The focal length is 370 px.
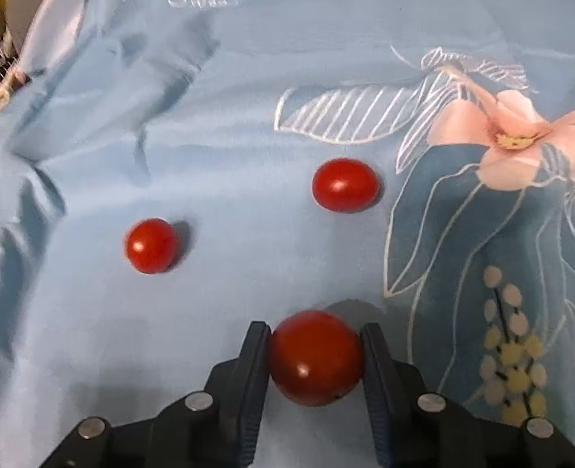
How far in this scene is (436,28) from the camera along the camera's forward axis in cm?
23.9

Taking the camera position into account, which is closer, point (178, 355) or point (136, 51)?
point (178, 355)

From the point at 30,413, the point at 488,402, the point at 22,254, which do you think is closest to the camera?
the point at 488,402

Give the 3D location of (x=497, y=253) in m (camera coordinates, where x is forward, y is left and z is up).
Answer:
(0.109, -0.071, -0.006)

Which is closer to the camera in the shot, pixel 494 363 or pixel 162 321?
pixel 494 363

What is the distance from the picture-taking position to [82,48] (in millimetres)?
368

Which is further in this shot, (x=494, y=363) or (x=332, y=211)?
(x=332, y=211)

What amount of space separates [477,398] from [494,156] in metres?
0.094

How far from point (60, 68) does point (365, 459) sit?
490 millimetres

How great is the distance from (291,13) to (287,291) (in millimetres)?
278

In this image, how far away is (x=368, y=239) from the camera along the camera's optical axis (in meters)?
0.164

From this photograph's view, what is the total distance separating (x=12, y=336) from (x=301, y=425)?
19.3 centimetres

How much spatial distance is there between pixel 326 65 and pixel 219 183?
116 mm

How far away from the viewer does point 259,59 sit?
0.258 m

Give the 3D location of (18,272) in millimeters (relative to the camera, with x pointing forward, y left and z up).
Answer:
(196, 184, -24)

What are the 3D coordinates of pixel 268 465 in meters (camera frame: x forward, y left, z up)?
(0.122, 0.009, -0.090)

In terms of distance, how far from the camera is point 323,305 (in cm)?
15.3

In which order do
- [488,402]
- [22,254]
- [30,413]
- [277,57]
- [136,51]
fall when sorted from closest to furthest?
[488,402], [30,413], [22,254], [277,57], [136,51]

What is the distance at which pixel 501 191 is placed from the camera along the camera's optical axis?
11.4 cm

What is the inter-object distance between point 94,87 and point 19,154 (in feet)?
0.348

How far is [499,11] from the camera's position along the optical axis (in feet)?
0.780

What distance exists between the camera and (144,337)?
16.5 centimetres

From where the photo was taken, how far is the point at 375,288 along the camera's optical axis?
0.494ft
